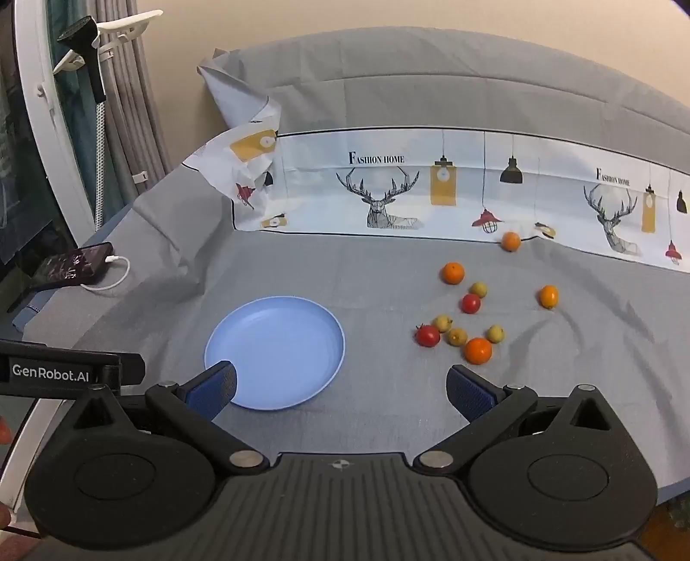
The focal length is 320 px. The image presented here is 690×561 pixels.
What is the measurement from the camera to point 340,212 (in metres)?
0.734

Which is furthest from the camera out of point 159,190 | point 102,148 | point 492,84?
point 102,148

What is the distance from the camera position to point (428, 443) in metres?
0.337

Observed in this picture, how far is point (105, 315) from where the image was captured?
0.341 m

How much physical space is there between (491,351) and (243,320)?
0.370 meters

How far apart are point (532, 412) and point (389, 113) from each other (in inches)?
28.18

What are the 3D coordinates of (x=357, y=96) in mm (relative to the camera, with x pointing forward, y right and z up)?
(637, 35, 437)

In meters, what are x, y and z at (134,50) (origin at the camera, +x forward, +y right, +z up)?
(0.690, -0.701, 0.809)

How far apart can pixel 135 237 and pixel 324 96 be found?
50.8 cm

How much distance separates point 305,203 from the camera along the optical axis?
767mm

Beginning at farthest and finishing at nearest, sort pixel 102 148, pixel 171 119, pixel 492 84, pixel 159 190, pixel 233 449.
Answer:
1. pixel 171 119
2. pixel 102 148
3. pixel 492 84
4. pixel 159 190
5. pixel 233 449

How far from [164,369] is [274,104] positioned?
603 mm

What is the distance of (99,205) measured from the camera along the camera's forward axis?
2.213 ft

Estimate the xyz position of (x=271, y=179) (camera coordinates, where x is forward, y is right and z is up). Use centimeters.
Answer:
(77.0, -17.9, 27.7)

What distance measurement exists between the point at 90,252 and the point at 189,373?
0.240 m

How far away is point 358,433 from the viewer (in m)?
0.359

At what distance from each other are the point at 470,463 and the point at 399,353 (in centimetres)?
39.4

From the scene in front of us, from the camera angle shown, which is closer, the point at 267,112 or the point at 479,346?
the point at 479,346

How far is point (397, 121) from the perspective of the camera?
65.0 centimetres

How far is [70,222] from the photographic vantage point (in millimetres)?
858

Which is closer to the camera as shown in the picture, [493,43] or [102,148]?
[493,43]

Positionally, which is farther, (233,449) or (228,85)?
(228,85)

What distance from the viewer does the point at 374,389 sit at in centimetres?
40.4
